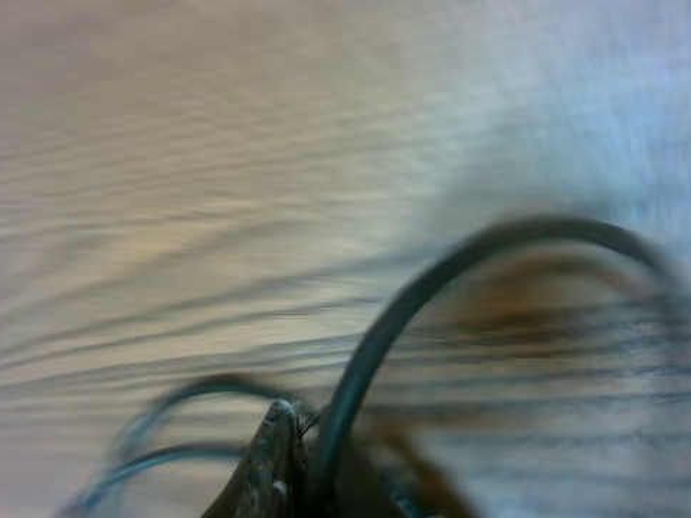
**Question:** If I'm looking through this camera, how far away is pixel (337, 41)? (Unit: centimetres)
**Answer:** 14.5 centimetres

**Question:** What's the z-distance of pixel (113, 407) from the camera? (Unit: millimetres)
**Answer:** 179 millimetres

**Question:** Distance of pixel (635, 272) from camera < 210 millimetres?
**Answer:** yes

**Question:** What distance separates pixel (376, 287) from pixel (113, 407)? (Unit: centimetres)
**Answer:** 11.9 centimetres

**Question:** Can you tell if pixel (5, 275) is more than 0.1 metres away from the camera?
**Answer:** yes

